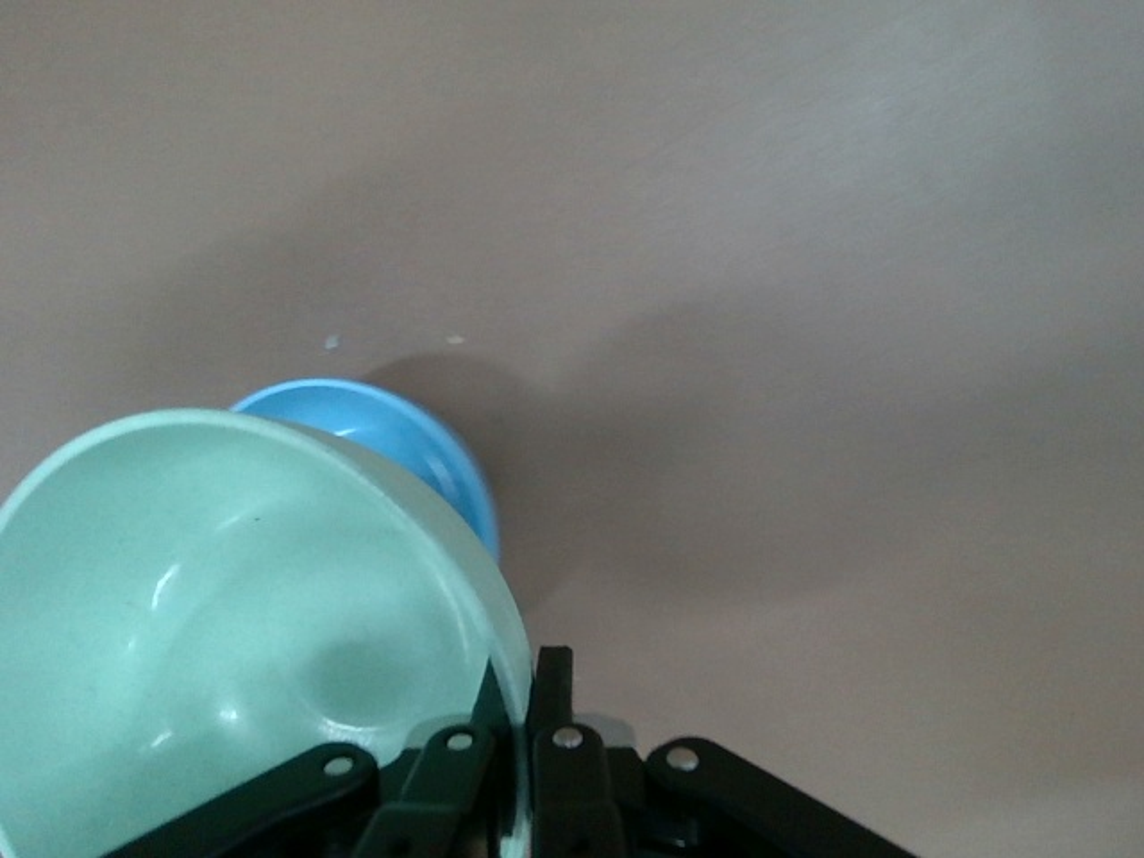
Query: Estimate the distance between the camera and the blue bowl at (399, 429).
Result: I'd say 27.1 cm.
